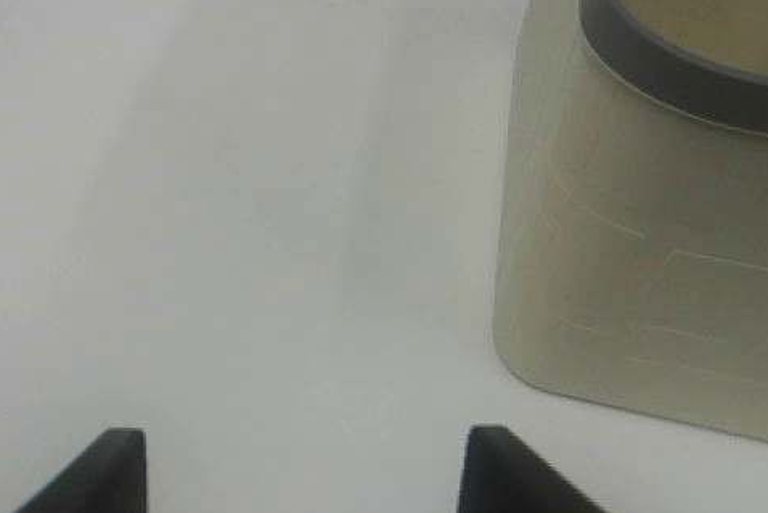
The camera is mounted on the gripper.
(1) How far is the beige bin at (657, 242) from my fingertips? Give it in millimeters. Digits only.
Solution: 245
